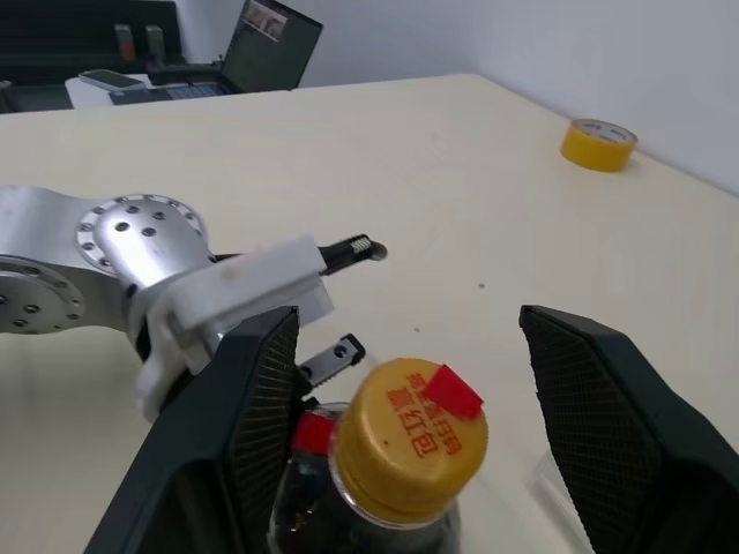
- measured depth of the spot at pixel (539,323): 9.6 centimeters
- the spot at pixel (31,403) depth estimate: 25.0 centimeters
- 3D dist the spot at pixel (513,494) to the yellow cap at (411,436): 19.1 centimeters
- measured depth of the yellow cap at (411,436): 8.7 centimeters
